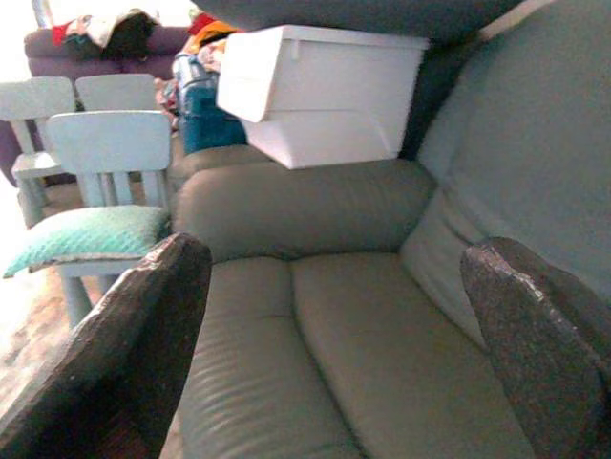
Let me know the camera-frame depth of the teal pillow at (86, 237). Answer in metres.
1.002 m.
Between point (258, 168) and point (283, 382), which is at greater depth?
Point (258, 168).
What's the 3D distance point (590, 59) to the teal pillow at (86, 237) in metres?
1.107 m.
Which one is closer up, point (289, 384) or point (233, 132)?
Point (289, 384).
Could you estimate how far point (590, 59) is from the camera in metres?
0.525 m.
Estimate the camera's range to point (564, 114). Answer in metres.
0.543 m.
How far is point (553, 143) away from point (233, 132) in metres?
0.781 m.
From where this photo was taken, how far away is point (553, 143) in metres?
0.553 m.
